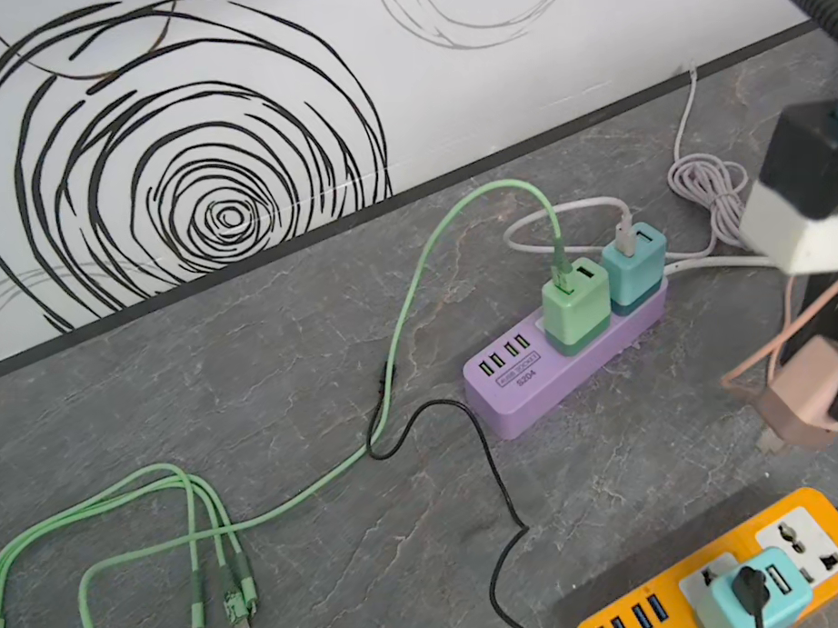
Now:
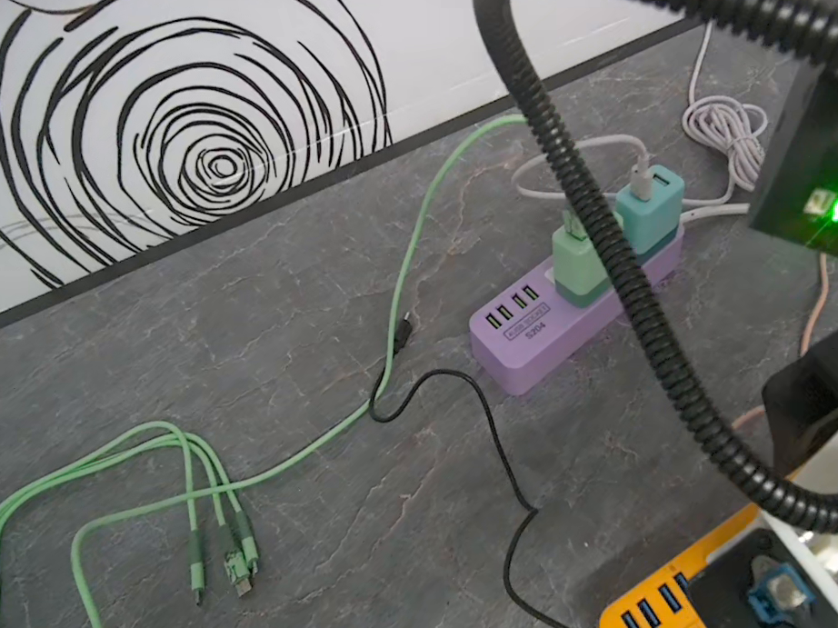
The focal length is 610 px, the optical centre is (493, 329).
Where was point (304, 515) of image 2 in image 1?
[301, 556]
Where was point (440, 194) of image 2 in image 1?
[437, 244]
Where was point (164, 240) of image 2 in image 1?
[173, 287]
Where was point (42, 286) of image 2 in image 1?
[53, 331]
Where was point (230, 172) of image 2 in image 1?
[237, 222]
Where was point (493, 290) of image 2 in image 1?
[487, 338]
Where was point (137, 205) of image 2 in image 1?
[148, 254]
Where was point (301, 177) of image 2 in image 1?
[304, 227]
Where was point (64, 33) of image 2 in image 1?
[86, 96]
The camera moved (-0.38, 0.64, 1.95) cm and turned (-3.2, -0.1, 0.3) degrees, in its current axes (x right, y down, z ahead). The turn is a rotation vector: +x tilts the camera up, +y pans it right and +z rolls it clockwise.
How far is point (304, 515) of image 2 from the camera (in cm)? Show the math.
Match in image 1: (301, 556)
Lens distortion: small, but non-square pixels can throw off triangulation
Depth by eye ≈ 35.6 cm
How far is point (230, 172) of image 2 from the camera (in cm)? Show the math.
Match in image 1: (237, 222)
Lens distortion: small, but non-square pixels can throw off triangulation
Depth by eye ≈ 51.5 cm
